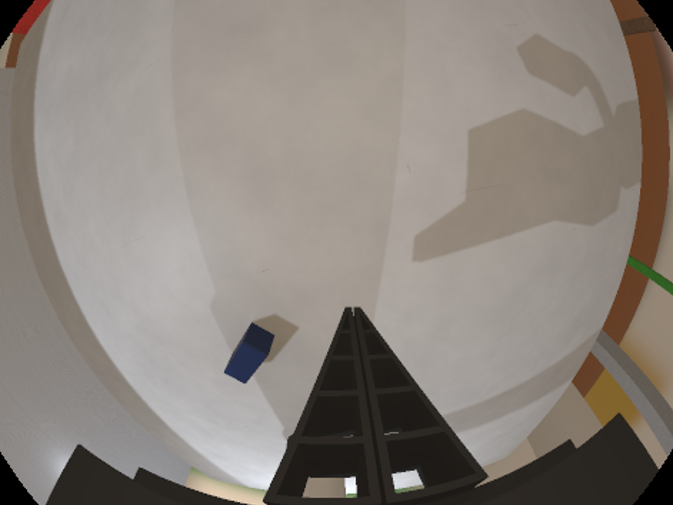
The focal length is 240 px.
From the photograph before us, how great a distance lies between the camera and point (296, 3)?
0.094m

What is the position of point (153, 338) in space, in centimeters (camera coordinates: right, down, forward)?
(-19.6, 9.2, 19.8)

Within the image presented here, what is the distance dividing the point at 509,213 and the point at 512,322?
0.113m

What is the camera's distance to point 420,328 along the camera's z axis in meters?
0.184

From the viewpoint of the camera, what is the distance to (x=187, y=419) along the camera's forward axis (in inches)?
10.62

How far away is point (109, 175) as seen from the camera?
0.437 ft

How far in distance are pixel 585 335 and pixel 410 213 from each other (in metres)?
0.358

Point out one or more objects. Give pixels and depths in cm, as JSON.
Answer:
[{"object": "block", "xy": [249, 354], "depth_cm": 16.3}]

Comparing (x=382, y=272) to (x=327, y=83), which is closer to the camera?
(x=327, y=83)

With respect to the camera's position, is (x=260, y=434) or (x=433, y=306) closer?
(x=433, y=306)

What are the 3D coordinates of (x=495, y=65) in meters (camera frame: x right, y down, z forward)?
(0.109, -0.128, 0.106)

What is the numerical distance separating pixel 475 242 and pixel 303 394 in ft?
0.696

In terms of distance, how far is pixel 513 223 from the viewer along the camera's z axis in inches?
5.89

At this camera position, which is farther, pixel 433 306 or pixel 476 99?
pixel 433 306

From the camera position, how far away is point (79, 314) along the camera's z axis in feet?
0.647

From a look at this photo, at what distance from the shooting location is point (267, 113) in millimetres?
125

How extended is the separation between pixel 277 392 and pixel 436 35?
33.2 cm

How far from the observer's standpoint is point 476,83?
0.372 feet
